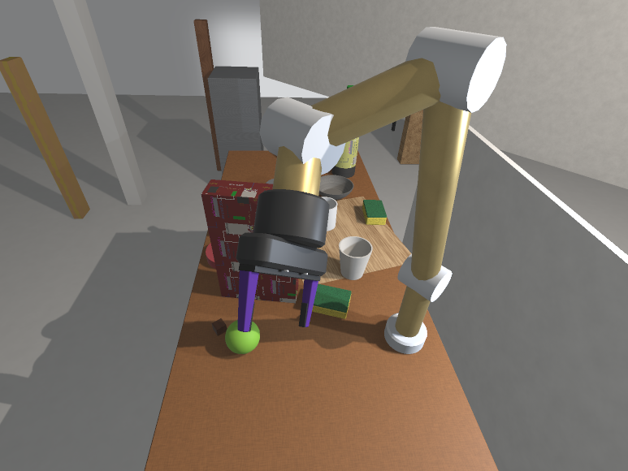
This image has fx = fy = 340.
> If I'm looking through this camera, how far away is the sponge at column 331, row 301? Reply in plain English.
Seen from the camera, the sponge at column 331, row 301 lies at a depth of 747 millimeters.
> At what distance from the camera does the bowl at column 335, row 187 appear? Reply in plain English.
From the viewpoint of this photo, the bowl at column 335, row 187 is 1182 millimeters away.
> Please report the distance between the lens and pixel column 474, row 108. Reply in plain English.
The camera sees pixel column 474, row 108 at a depth of 322 millimeters.
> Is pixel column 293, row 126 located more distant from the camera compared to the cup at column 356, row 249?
no
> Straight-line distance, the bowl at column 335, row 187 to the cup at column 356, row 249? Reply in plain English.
Between the bowl at column 335, row 187 and the cup at column 356, row 249, the distance is 386 millimeters.
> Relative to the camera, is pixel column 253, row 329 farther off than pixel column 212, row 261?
no
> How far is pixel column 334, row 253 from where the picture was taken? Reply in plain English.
The camera is separated from pixel column 334, row 253 by 916 millimeters.
